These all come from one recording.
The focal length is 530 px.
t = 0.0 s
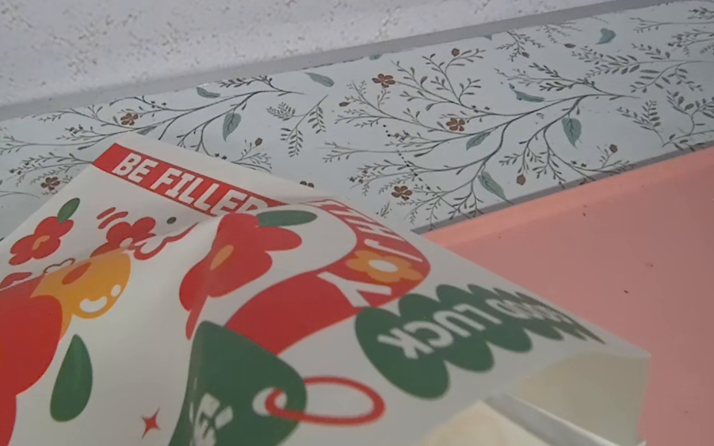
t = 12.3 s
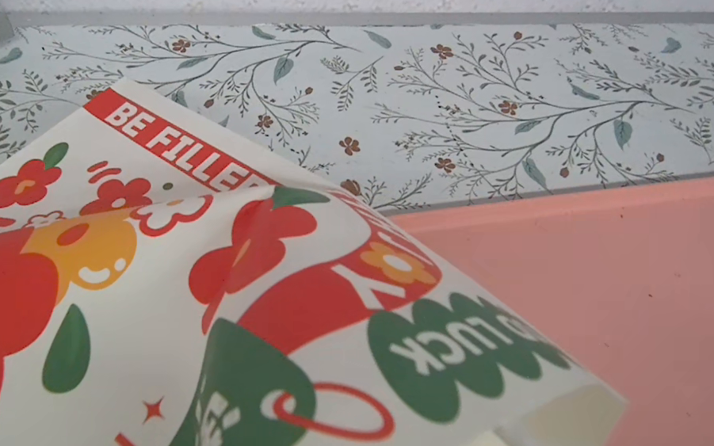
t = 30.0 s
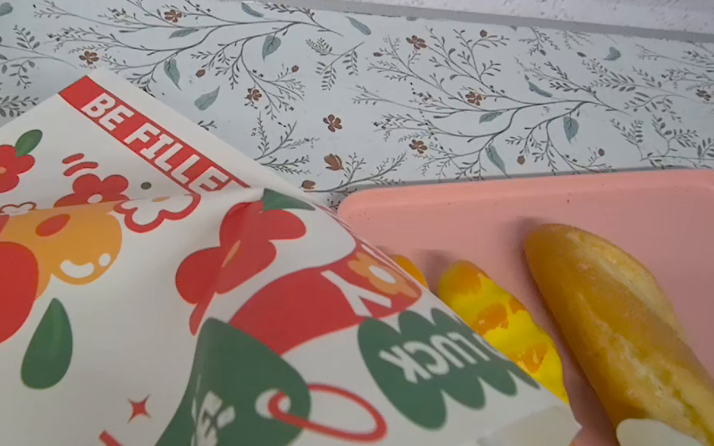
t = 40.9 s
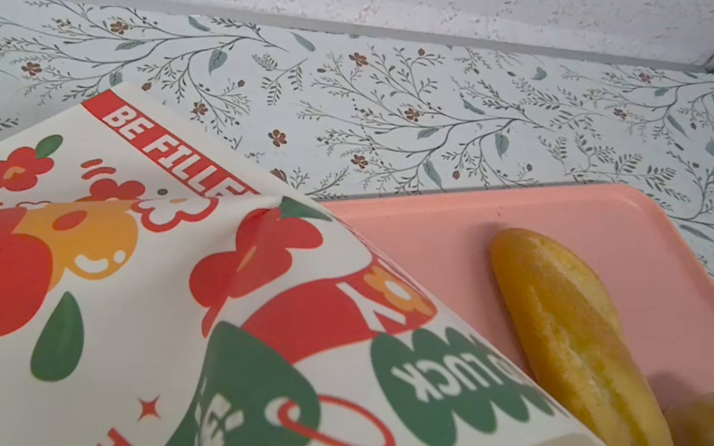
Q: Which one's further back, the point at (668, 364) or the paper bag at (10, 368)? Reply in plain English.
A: The point at (668, 364) is further away.
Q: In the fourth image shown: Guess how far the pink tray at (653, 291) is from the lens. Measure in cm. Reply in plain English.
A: Approximately 54.1 cm.
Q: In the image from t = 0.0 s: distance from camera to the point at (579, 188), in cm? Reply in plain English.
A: The camera is 46.0 cm from the point at (579, 188).
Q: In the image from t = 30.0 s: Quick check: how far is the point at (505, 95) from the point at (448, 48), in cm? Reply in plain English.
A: About 6.8 cm.
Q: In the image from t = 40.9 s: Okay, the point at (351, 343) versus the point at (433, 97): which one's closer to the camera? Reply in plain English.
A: The point at (351, 343) is the nearer one.
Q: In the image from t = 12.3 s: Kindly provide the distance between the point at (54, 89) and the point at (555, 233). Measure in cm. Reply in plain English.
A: It comes to 40.2 cm.
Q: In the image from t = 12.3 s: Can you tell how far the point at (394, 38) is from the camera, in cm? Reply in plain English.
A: Close to 52.7 cm.
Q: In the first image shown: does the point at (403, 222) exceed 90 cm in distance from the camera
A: No
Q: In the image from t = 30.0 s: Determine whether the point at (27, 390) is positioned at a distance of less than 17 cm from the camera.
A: Yes
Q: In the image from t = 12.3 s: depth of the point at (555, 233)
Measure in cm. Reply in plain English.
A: Maybe 44.2 cm.
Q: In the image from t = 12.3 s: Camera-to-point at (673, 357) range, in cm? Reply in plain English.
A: 41.1 cm from the camera.
